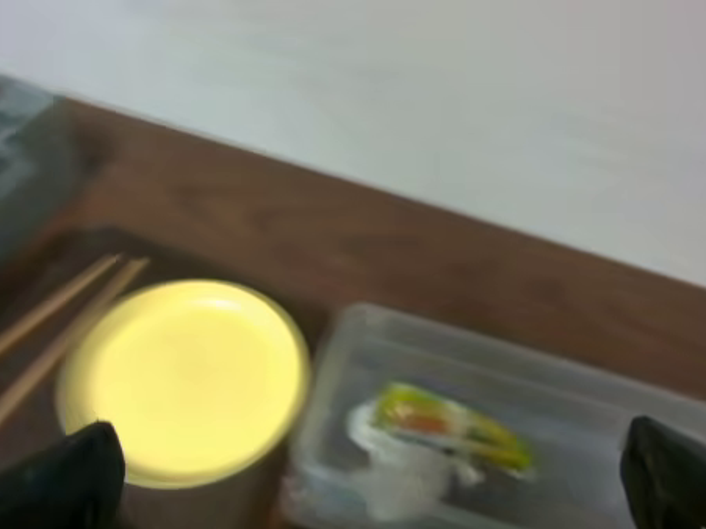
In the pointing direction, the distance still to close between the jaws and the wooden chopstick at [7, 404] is twenty-four centimetres.
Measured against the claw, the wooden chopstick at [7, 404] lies left.
